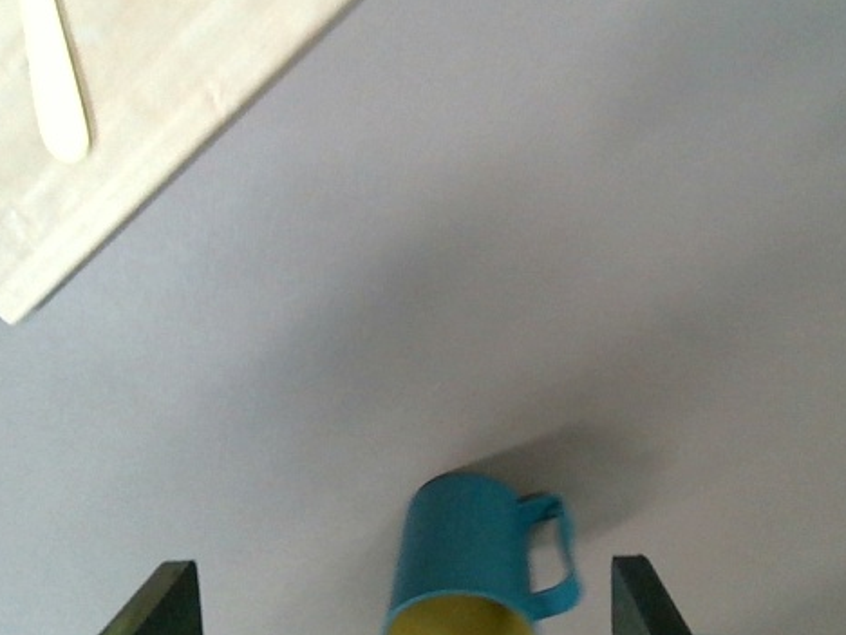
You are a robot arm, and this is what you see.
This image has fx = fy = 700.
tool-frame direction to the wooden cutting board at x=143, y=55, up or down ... Up
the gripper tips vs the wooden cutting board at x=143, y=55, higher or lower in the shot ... Lower
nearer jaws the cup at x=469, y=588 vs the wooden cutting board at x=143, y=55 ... The cup
